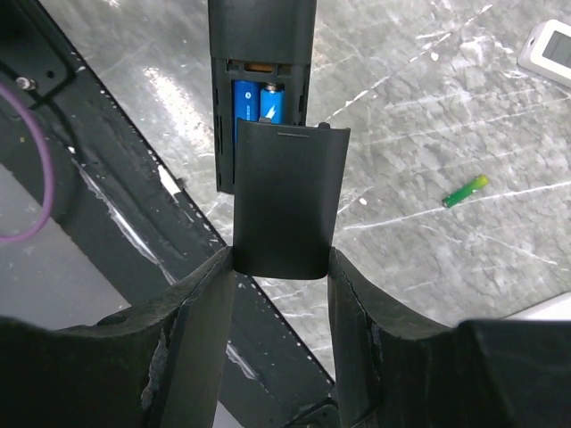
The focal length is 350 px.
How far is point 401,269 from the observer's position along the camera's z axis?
35.7 centimetres

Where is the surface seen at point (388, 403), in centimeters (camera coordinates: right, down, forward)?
(1.7, 3.4, 6.1)

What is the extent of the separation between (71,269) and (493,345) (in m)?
0.398

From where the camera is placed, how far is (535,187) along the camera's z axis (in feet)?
1.109

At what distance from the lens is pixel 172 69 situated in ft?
1.005

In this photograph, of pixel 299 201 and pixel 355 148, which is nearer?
pixel 299 201

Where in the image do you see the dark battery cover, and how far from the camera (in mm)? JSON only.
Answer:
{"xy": [284, 201], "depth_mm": 128}

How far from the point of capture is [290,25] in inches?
4.95

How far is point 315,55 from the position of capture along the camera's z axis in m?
0.305

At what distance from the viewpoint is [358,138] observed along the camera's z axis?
12.74 inches

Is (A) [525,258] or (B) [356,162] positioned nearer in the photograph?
(B) [356,162]

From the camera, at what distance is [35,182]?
0.324 metres

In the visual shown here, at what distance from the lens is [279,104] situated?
0.140m

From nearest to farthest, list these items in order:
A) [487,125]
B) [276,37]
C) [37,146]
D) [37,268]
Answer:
[276,37] < [37,146] < [487,125] < [37,268]

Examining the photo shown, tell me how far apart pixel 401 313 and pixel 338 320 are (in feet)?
0.115

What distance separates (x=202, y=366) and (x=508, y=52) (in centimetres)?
35.3

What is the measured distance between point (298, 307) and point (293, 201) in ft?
0.850

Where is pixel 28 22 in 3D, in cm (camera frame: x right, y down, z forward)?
(-21.7, -15.6, 28.7)
